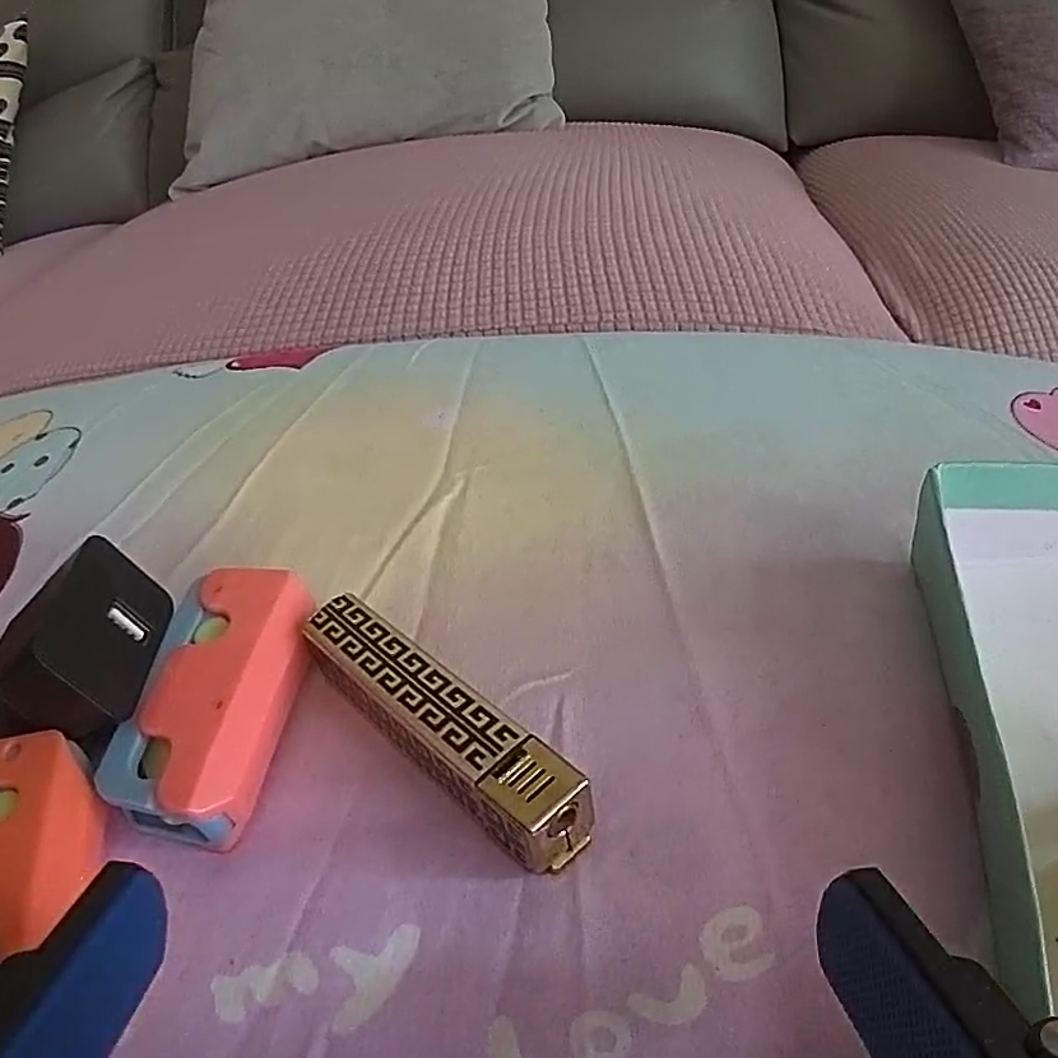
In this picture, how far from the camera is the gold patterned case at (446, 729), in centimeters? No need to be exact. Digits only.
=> 15
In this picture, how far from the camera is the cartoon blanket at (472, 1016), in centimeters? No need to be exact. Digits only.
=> 13
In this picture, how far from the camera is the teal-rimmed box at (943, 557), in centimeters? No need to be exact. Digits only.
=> 15
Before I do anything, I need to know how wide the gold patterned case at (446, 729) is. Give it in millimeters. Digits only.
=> 19
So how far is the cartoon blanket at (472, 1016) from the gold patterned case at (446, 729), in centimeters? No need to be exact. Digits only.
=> 6
